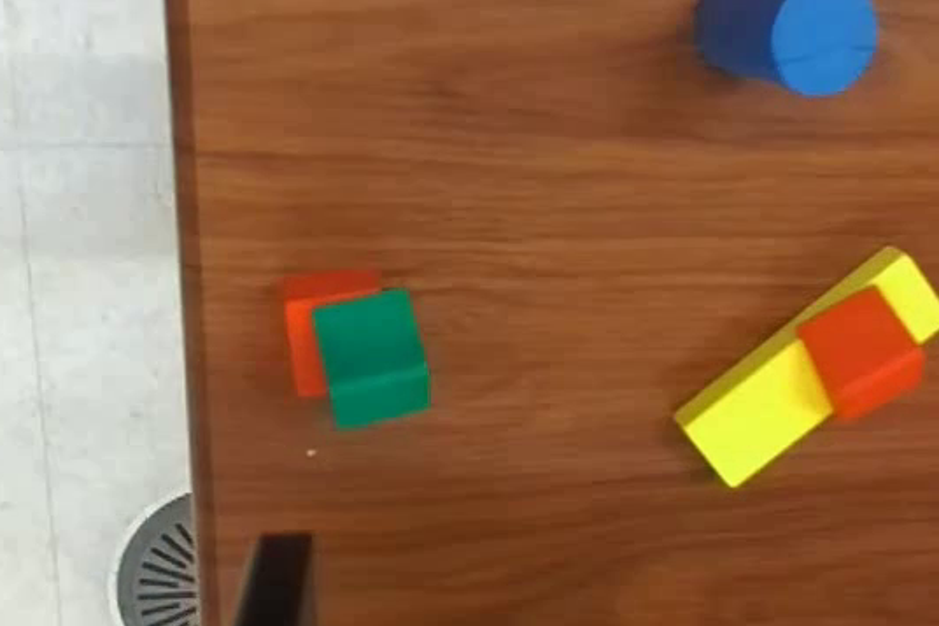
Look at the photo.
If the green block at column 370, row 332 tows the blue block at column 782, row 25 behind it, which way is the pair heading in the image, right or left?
left
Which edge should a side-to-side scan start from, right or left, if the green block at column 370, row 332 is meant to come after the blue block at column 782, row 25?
right
